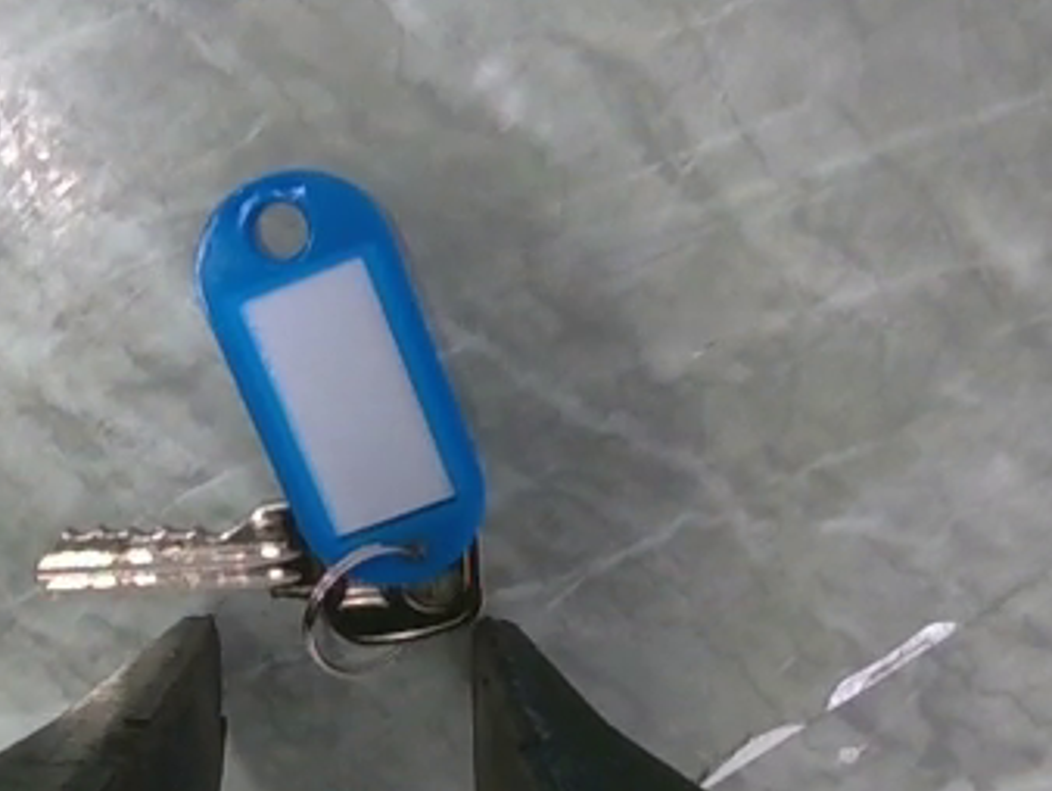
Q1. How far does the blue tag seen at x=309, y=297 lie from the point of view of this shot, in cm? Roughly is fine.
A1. 13 centimeters

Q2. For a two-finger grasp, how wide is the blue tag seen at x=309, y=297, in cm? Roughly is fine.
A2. 2 centimeters

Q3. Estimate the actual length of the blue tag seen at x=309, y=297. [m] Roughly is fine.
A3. 0.05 meters

